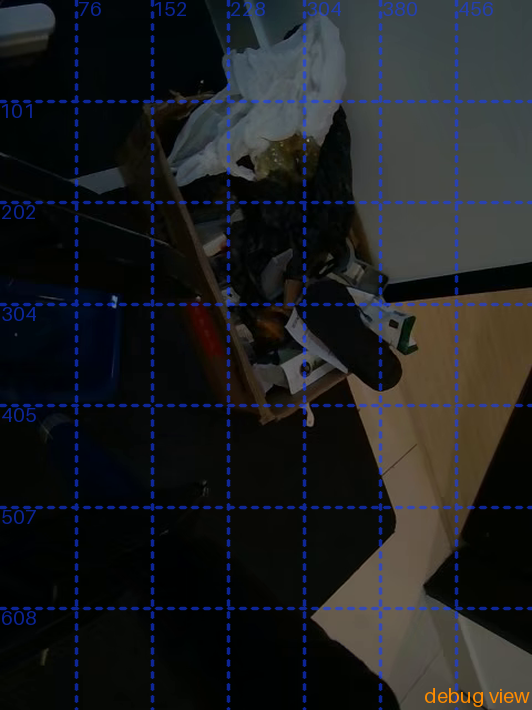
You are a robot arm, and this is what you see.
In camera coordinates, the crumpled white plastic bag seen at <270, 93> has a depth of 0.545 meters.
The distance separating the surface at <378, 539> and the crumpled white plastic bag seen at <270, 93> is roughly 0.917 meters.
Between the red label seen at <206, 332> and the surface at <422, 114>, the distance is 0.401 meters.
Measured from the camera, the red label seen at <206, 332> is 0.668 meters away.
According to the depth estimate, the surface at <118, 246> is 0.076 meters from the camera.
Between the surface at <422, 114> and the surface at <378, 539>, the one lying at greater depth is the surface at <378, 539>.
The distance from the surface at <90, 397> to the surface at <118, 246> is 0.530 meters.
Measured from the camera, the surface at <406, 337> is 0.687 meters away.
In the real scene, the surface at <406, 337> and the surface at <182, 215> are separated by 0.369 meters, point to point.
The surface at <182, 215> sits 0.544 meters from the camera.
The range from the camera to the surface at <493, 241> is 0.567 meters.
